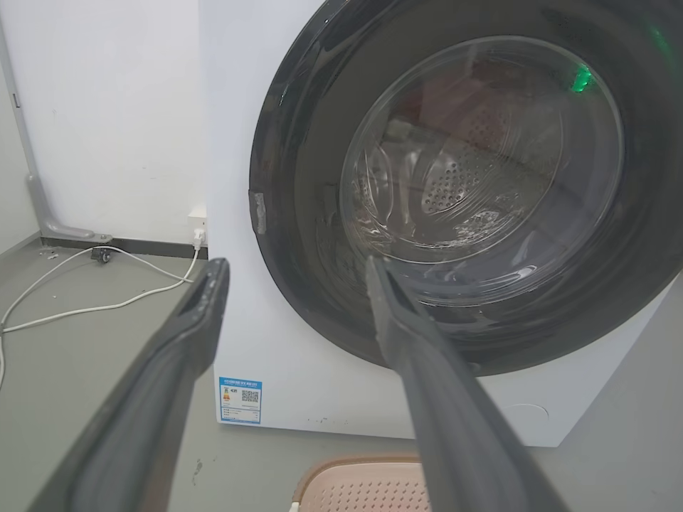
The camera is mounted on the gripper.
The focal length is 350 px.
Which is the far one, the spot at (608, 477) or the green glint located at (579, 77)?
the spot at (608, 477)
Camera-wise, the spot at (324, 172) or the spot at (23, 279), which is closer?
the spot at (324, 172)
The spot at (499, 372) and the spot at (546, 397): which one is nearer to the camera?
the spot at (499, 372)
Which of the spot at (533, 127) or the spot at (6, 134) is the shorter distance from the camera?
the spot at (533, 127)
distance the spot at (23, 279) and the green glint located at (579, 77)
around 1346 millimetres
